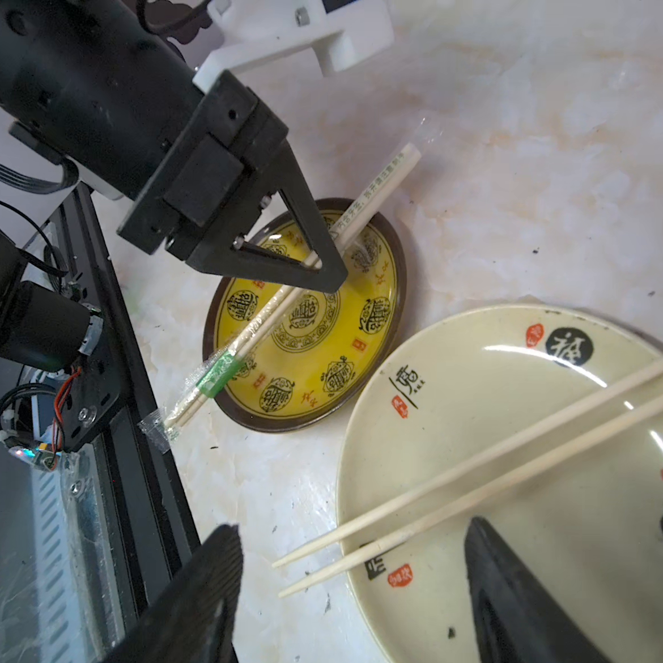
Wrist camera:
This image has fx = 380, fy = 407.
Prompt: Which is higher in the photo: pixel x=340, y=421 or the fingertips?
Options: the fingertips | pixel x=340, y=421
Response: pixel x=340, y=421

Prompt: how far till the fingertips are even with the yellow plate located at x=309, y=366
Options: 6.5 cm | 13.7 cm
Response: 13.7 cm

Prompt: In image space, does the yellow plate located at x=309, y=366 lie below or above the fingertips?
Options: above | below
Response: above

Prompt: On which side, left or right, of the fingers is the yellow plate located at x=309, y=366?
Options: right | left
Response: left

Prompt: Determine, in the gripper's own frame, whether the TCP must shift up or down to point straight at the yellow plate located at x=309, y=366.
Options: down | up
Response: down

